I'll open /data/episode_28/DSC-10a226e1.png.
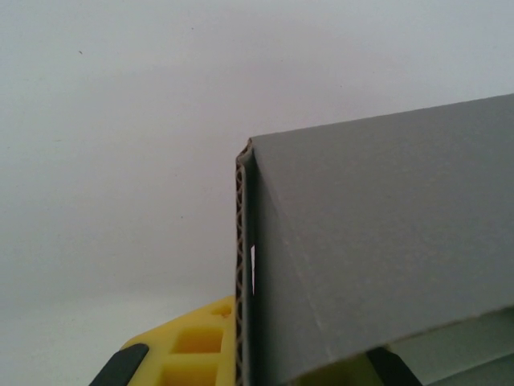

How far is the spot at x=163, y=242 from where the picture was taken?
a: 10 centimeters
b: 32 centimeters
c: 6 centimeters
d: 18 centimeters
d
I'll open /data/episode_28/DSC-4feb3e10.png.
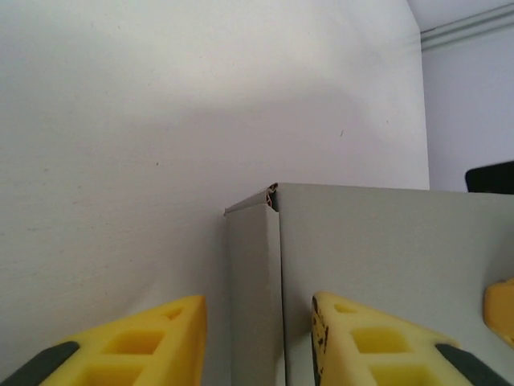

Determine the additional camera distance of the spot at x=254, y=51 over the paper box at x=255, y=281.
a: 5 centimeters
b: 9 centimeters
a
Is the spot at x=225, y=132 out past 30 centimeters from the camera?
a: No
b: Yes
a
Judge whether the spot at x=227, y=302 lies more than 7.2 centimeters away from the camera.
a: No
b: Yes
b
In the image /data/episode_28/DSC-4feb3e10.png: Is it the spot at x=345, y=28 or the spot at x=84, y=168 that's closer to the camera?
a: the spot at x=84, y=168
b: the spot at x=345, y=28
a
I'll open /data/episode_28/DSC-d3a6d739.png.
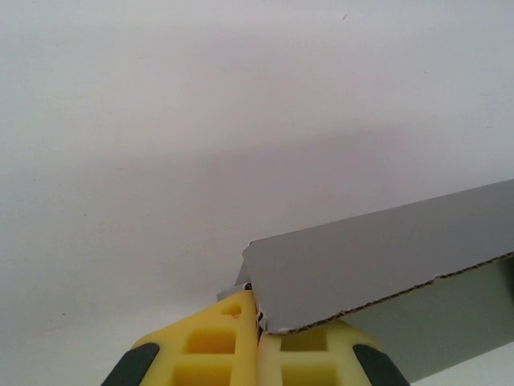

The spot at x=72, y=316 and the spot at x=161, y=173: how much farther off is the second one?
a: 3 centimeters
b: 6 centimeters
a
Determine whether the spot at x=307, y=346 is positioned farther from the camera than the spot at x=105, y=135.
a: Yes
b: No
b
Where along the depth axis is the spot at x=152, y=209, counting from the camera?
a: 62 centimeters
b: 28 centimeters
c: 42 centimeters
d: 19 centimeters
d
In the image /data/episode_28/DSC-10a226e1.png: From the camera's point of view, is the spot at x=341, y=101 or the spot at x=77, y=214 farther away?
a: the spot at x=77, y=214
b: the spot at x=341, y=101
b
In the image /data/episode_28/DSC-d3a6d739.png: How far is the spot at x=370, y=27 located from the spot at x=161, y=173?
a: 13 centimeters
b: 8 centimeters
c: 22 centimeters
c
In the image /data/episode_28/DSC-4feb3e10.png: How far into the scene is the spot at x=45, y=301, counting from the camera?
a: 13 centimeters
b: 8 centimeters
b
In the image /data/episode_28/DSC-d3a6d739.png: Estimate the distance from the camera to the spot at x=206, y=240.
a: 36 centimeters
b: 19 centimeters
b
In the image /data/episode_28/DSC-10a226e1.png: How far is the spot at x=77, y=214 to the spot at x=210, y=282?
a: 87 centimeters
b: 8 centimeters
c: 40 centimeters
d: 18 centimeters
b
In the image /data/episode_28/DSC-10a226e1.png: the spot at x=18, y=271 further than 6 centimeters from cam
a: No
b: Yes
b
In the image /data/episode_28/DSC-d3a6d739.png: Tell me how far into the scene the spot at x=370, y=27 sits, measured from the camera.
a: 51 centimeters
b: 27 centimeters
b
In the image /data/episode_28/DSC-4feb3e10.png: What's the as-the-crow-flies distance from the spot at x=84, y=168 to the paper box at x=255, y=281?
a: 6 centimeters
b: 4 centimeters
a
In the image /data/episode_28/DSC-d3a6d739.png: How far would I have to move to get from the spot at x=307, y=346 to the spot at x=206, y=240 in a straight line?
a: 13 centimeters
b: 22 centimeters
a
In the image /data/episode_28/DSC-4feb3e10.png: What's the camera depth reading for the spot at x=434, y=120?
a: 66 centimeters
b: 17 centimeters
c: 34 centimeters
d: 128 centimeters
a
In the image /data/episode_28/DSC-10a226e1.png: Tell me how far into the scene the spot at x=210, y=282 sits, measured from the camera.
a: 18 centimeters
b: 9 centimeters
a
